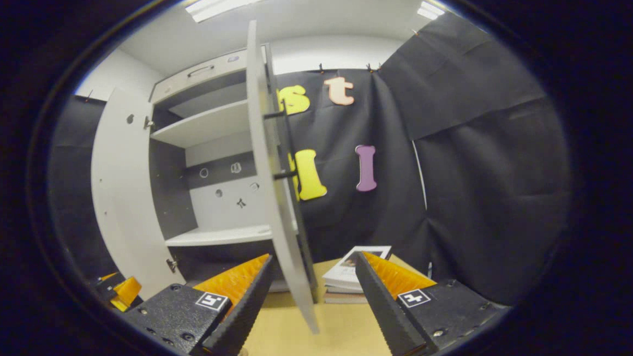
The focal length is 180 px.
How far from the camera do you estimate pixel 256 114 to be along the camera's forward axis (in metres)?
0.189

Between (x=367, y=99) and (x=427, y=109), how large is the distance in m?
0.398

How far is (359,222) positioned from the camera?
0.986 meters

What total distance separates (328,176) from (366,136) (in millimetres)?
365

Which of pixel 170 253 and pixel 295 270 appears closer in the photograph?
pixel 295 270

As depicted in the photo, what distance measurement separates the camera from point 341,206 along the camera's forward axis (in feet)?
3.166

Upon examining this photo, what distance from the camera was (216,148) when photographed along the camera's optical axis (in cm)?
68.9

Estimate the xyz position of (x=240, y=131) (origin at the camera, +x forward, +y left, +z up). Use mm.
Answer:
(688, 327, 237)

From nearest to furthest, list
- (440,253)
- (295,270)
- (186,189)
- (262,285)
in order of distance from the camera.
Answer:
(262,285)
(295,270)
(186,189)
(440,253)

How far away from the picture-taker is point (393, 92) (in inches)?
38.20

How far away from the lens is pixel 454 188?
71.1 centimetres

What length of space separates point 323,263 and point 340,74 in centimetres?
140.4

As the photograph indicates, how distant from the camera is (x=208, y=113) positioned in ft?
1.459

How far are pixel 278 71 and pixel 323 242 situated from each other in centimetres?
139.0

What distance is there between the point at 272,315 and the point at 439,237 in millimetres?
1028

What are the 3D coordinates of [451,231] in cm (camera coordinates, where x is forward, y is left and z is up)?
(75.0, -79.3, -33.9)

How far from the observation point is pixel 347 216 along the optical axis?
3.203ft

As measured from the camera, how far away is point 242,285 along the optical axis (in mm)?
84

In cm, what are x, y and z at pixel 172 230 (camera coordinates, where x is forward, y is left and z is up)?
(46.3, 54.5, -21.6)

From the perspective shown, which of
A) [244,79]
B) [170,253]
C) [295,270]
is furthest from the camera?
[244,79]

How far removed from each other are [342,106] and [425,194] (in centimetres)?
81.8

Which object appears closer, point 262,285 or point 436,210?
point 262,285
